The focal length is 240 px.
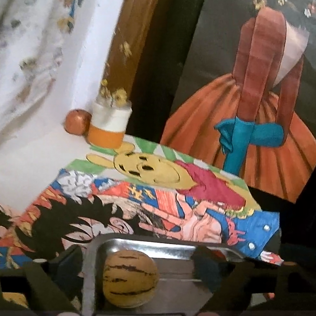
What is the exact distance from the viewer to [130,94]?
582 millimetres

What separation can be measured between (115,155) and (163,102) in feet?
1.150

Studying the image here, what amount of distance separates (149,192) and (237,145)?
1.756 feet

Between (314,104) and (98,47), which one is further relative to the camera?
(314,104)

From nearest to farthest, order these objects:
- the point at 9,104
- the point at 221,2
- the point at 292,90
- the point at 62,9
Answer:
the point at 9,104 < the point at 62,9 < the point at 221,2 < the point at 292,90

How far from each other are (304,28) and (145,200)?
808 mm

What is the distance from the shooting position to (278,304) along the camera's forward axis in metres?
0.058

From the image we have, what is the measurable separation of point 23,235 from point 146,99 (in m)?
0.643

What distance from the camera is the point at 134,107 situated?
2.318 ft

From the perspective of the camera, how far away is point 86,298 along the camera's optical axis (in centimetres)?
16.9

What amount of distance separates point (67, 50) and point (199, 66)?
16.79 inches

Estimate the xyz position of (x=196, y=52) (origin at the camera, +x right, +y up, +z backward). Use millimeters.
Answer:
(128, 344, -717)

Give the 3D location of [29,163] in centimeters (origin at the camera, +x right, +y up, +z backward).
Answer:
(-21.6, -0.3, -36.4)

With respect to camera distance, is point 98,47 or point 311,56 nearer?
point 98,47

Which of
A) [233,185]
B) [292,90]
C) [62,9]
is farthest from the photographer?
[292,90]

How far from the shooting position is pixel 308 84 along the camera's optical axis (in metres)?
0.698

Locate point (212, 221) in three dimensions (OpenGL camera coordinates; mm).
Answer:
(82, -93, -343)

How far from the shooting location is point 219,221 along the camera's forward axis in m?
0.345

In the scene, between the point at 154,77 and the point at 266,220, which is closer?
the point at 266,220

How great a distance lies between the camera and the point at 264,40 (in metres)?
0.672

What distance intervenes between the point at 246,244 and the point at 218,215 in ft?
0.209

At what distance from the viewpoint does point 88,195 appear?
337 millimetres

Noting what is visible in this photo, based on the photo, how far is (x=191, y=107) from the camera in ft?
2.558
